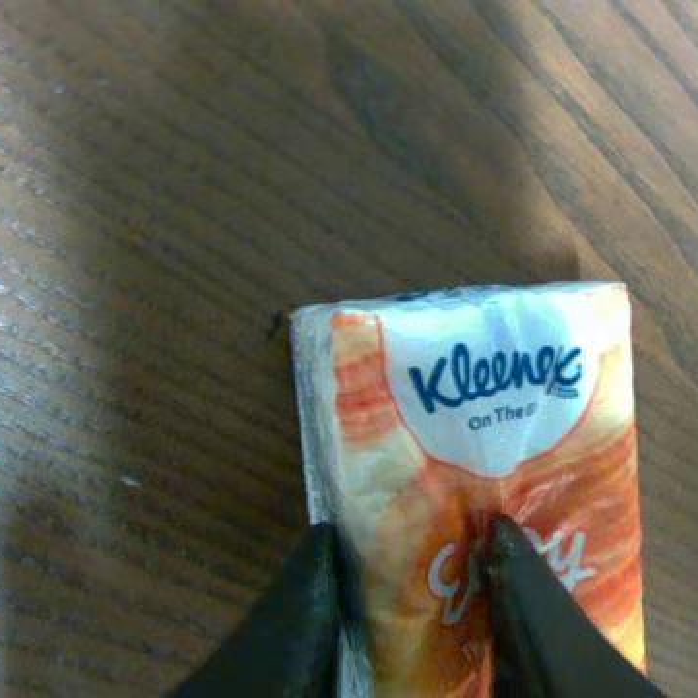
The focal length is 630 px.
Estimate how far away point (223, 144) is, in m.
0.099
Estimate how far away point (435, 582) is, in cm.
8.5
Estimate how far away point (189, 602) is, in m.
0.096
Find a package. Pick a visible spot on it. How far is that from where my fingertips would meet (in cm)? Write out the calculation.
Where the fingertips would meet: at (400, 577), depth ≈ 9.5 cm
Package: at (466, 380), depth ≈ 8.8 cm
Ahead = object depth - fingertip depth = 8.8 - 9.5 = -0.7 cm
Right of the fingertips ≈ 0.9 cm
Down from the fingertips ≈ -3.0 cm
Straight-line distance = √(ahead² + right² + down²) = √((-0.7)² + 0.9² + (-3.0)²) = 3.2 cm
